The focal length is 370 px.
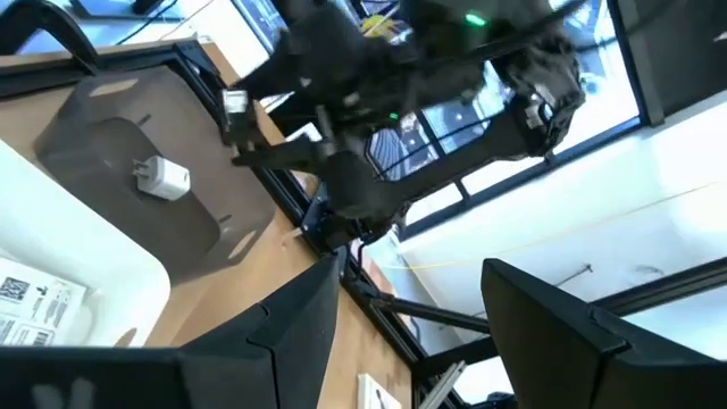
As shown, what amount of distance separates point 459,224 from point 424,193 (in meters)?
3.143

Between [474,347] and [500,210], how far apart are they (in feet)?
9.637

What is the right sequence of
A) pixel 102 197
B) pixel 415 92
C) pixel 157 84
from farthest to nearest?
pixel 157 84, pixel 102 197, pixel 415 92

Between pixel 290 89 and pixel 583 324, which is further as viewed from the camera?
pixel 290 89

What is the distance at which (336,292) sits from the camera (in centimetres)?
9.8

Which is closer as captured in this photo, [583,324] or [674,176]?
[583,324]

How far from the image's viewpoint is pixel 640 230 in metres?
3.094

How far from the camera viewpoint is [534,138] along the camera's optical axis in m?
0.494

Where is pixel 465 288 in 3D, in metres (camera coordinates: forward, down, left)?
(3.640, 0.786, -0.974)

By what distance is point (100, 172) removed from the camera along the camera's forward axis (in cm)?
34.8

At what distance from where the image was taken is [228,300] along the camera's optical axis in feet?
1.397

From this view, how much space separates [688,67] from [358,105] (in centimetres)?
362.3

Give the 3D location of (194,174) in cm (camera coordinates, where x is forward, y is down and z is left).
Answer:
(45.8, -4.3, 21.5)

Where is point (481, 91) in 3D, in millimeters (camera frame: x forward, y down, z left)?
(293, -93, -91)

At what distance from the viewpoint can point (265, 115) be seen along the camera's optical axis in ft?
2.314

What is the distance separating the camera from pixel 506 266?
0.096 m

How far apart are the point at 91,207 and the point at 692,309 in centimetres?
371.5

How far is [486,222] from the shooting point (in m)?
3.518

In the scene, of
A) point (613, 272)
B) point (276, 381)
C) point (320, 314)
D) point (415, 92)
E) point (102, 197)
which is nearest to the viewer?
point (276, 381)

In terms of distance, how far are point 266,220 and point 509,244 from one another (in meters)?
3.377

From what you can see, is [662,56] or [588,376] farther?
[662,56]

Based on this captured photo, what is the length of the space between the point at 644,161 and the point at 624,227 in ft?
1.870

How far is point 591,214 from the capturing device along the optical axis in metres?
3.191
